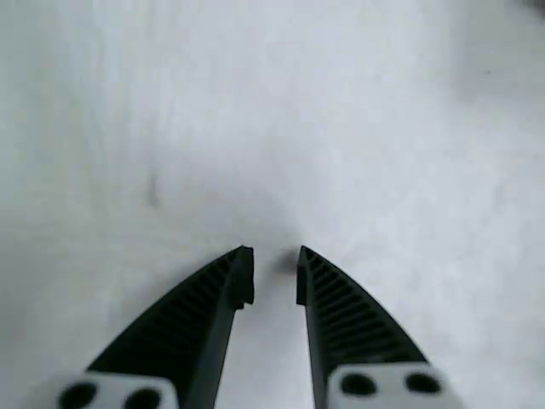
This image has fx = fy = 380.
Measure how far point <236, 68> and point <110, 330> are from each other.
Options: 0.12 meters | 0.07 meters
0.12 meters
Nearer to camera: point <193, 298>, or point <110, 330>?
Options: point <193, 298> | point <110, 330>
point <193, 298>
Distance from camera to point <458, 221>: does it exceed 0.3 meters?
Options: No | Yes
No
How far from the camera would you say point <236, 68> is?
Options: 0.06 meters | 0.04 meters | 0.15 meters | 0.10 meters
0.15 meters
